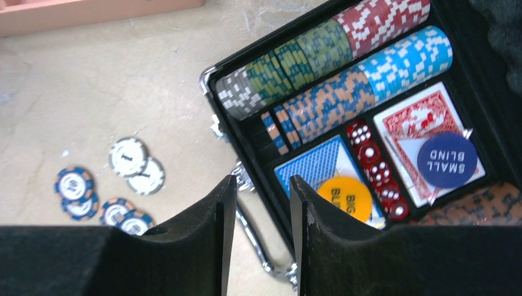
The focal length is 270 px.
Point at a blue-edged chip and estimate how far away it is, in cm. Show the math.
Pixel: (75, 182)
Edges: (54, 185), (93, 185)
Apparent size = 93 − 54 = 39 px
Physical size ≈ 4.1 cm
Depth = focal length × physical size / apparent size = 270 × 4.1 / 39 = 28.4 cm
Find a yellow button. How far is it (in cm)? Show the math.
Pixel: (343, 190)
Edges: (327, 180), (371, 208)
Apparent size = √((371 − 327)² + (208 − 180)²) = 52 px
Physical size ≈ 4.3 cm
Depth = focal length × physical size / apparent size = 270 × 4.3 / 52 = 22.3 cm
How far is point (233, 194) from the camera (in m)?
0.136
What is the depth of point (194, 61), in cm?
26.0
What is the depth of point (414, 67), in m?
0.206
